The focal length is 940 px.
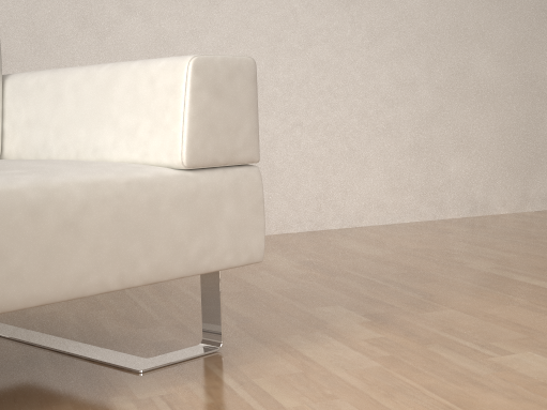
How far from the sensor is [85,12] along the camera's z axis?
3.37m

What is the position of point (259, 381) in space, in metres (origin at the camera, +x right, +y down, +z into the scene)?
(-0.02, 0.31, 1.68)

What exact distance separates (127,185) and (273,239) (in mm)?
1985

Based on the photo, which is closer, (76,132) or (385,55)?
(76,132)

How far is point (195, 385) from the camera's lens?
168 cm

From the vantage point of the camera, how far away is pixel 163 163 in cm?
168

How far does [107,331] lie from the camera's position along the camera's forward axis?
214 cm

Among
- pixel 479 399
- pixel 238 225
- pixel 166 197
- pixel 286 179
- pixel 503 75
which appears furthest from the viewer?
pixel 503 75

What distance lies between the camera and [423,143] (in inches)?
151

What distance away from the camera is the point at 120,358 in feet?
6.16

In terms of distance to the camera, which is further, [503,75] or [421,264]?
[503,75]

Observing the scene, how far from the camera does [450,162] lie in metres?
3.90

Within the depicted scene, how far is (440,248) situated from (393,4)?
3.83 ft

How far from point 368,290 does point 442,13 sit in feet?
5.84

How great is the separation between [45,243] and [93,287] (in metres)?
0.12

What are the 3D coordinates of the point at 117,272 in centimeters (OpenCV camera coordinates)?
(-25, 11, 156)

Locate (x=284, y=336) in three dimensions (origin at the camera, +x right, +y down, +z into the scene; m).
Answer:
(0.02, 0.27, 2.00)

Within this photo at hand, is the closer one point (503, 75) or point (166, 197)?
point (166, 197)

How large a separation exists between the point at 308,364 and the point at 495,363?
1.12ft

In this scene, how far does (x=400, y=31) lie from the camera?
3775 millimetres

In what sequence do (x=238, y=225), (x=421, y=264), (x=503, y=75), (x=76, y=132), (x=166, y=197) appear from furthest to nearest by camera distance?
(x=503, y=75) > (x=421, y=264) > (x=76, y=132) > (x=238, y=225) > (x=166, y=197)

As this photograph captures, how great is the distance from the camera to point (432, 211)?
389cm

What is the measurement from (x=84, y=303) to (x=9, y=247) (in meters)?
1.07
